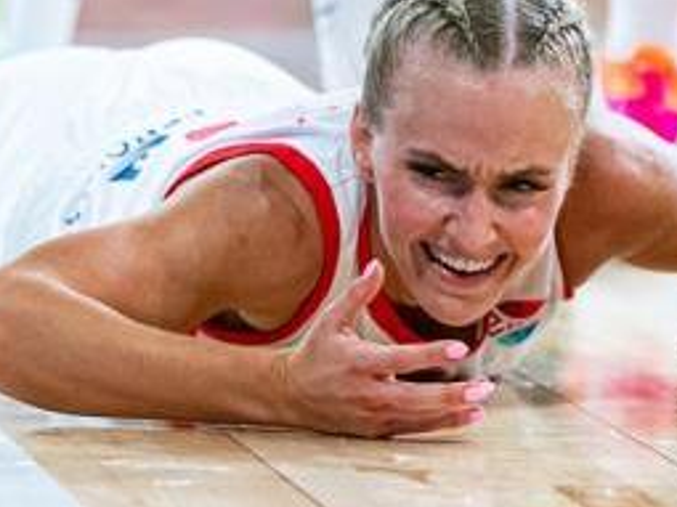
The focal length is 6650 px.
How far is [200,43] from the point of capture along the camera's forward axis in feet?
28.0

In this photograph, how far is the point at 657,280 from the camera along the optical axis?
9.42 meters

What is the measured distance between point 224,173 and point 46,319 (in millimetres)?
294

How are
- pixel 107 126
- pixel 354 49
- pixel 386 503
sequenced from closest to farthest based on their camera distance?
pixel 386 503, pixel 107 126, pixel 354 49

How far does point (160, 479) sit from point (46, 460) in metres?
0.17

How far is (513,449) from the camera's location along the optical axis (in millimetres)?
7133

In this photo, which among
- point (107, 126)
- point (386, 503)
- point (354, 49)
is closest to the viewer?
point (386, 503)

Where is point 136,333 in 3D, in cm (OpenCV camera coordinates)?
(-21, 8, 688)

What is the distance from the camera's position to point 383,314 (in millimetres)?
7050

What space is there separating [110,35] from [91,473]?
7062 mm

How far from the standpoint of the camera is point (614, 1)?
33.0ft

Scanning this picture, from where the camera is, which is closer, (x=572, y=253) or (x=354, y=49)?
(x=572, y=253)

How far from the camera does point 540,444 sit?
721 cm

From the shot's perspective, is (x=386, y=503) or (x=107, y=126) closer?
(x=386, y=503)

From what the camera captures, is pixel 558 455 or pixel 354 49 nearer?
pixel 558 455

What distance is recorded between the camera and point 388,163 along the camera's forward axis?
6751 millimetres

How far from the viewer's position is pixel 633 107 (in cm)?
955

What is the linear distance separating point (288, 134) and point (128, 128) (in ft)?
2.52

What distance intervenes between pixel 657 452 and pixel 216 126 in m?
0.76

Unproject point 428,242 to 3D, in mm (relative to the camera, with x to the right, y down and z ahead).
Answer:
(92, -11, 6780)

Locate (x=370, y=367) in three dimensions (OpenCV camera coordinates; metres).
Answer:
(0.03, 0.11, 6.70)

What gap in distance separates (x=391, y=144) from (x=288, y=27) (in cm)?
766

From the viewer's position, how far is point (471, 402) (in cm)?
679
